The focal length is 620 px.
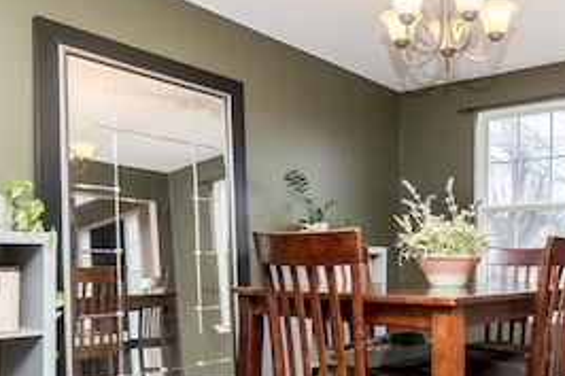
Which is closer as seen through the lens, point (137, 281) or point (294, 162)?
point (137, 281)

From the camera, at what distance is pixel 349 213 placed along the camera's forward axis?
4669 mm

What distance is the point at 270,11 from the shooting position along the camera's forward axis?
152 inches

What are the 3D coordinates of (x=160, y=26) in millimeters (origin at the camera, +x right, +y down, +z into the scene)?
(-600, -836, 3655)

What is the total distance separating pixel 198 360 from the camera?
3.54 meters

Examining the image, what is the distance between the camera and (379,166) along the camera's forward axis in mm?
4956

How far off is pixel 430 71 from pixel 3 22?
2.80m

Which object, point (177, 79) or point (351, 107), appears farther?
point (351, 107)

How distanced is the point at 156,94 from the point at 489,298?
2.38m

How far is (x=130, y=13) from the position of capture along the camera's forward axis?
3.54m

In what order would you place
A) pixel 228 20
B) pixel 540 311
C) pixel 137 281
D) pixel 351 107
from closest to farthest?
pixel 540 311 < pixel 137 281 < pixel 228 20 < pixel 351 107

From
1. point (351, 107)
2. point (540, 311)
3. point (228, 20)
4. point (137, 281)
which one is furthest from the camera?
point (351, 107)

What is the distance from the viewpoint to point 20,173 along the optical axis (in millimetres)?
3075

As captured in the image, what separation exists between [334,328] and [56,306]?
1.51 metres

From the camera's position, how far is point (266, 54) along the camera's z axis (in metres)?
4.21

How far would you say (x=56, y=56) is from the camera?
3224mm

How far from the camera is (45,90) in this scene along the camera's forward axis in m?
3.17

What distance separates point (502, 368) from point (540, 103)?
9.20 ft

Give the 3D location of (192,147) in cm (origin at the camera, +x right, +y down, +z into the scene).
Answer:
(-46, -20, 368)

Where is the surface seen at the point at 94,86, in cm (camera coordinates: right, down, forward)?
(-86, -47, 335)

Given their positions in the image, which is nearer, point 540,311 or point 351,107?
point 540,311

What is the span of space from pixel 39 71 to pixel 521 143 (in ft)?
10.1

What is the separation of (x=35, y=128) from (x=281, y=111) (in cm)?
158
